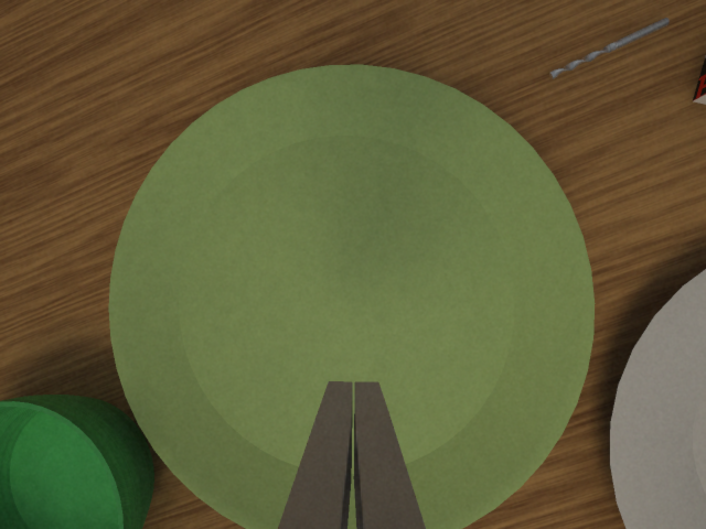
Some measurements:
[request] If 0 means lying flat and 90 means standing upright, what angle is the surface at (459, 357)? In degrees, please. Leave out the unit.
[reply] 0
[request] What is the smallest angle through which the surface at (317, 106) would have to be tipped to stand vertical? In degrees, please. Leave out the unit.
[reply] 65
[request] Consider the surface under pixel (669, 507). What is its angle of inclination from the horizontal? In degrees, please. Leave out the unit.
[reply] 11
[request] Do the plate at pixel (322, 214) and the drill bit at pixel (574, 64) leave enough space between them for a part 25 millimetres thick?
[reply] yep
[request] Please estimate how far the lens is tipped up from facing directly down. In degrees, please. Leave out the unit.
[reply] 5
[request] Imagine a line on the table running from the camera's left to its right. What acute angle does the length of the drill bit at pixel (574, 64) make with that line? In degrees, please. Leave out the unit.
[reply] 24
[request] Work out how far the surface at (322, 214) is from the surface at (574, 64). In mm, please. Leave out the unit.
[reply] 151
